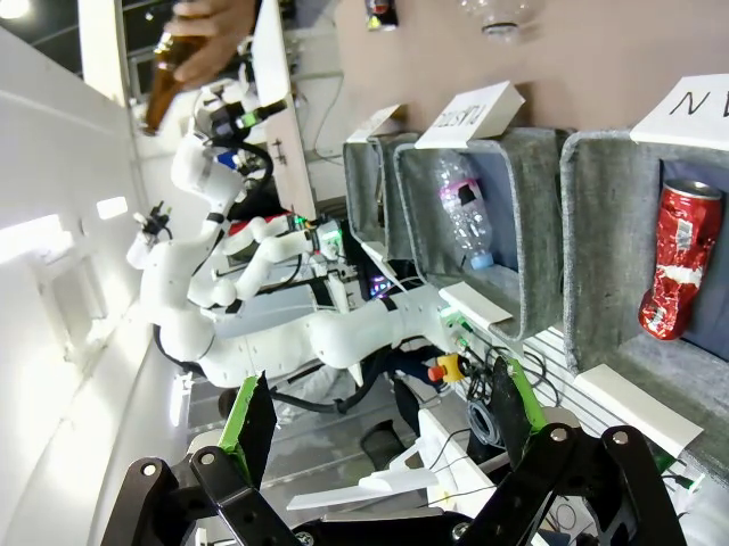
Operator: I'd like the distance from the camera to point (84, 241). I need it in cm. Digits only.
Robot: 291.0
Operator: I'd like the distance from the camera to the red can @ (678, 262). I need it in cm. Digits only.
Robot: 25.9
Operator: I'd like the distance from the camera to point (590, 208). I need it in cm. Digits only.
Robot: 31.2
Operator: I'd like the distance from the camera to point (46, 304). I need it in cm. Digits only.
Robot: 208.8
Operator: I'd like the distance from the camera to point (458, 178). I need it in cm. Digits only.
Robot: 56.4
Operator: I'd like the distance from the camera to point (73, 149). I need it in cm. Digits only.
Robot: 297.4
